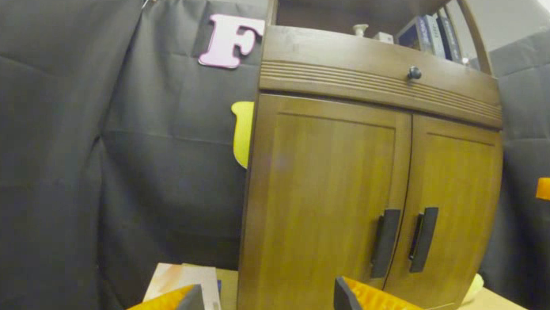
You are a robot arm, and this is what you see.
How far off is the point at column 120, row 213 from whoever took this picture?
33.7 inches
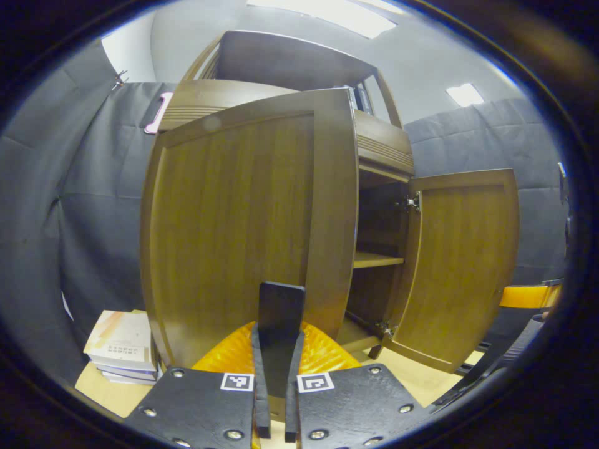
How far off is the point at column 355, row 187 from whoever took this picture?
5.3 inches
